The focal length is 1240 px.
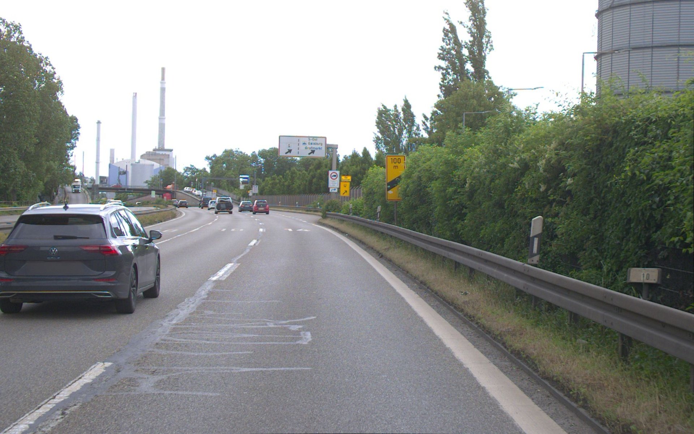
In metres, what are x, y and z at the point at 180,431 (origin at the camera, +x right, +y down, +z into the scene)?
(-1.09, 1.45, 8.26)

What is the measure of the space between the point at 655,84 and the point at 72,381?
9.05 metres

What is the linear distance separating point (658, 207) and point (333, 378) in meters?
3.37

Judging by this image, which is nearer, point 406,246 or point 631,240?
point 631,240

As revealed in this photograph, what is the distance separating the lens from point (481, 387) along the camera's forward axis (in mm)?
10231

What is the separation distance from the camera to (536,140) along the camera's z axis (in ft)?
62.0

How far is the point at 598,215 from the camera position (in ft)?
47.9

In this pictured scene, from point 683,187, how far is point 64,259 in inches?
292

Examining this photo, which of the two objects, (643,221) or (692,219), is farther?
(643,221)

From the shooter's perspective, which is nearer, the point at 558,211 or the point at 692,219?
the point at 692,219

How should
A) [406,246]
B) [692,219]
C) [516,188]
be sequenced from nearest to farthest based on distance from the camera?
[692,219] < [516,188] < [406,246]

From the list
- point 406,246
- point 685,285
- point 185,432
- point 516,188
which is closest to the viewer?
point 185,432

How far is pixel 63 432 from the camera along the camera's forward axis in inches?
322

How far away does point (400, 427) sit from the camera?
844cm

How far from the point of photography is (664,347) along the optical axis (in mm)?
8655

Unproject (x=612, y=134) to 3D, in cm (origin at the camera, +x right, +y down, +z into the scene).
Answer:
(299, -87, 1383)

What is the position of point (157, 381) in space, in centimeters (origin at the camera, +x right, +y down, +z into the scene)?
(-158, 141, 1048)

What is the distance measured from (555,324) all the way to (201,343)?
3.72 meters

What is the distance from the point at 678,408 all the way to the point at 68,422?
159 inches

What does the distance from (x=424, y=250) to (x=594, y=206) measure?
15.0 metres

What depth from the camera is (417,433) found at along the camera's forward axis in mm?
8173

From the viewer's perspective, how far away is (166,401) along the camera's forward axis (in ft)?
30.9

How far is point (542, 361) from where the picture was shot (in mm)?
10721
